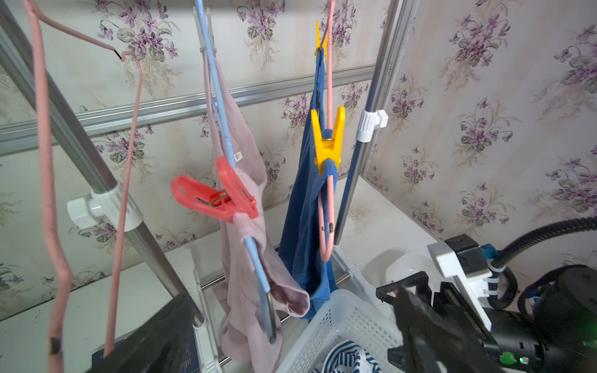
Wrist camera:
Query: Compute the up-down displacement of the yellow clothespin at pixel x=328, y=148 from the gripper's pointing axis in the gripper's frame. Round it. Answer in a sentence.
Result: On the wrist cam picture, the yellow clothespin at pixel x=328, y=148 is away from where the fingers aim, vertically, by 4 cm up.
Query: In the wrist-mounted camera's picture, how far above or below the tool's aim does the basket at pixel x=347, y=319 appear? Round it. Answer in a sentence.
Result: The tool-frame vertical offset from the gripper line to the basket comes out to 36 cm down.
Query: Tell me the sideways offset of the basket relative to the end effector. Round it. Answer in a sentence.
Result: Measured sideways from the fingers, the position of the basket is 11 cm right.
Query: Identify whether the yellow clothespin at pixel x=328, y=148 is left or right of the gripper in the image. Answer in a sentence.
Result: From the hand's current position, the yellow clothespin at pixel x=328, y=148 is to the right.
Query: Would the hand remain short of the basket following a 50 cm forward move along its axis?
Result: no
